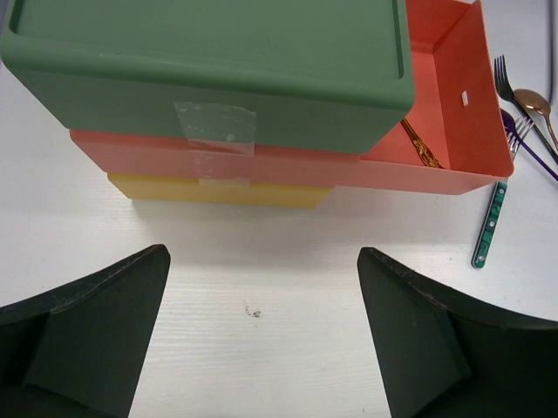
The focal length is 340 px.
- In terms of depth, which comes first from the camera: the surface at 299,70 or the surface at 389,127?
- the surface at 299,70
- Estimate how far the surface at 389,127 lies from the surface at 299,70 in the physical scene. Measure in meters.
- about 0.065 metres
- What is the distance between the camera and the surface at 224,225 (meters)?
- about 0.359 metres
- What's the range from the camera to the surface at 134,102 (meters)?
- about 0.175 metres
- Estimate the camera's range to the surface at 338,265. Measure in meters.
- about 0.365 metres
- distance camera the surface at 296,208
Measure in meters.
- about 0.374 metres
- Determine the distance from the surface at 134,102 to the surface at 248,263. Measure in meters.
- about 0.213 metres
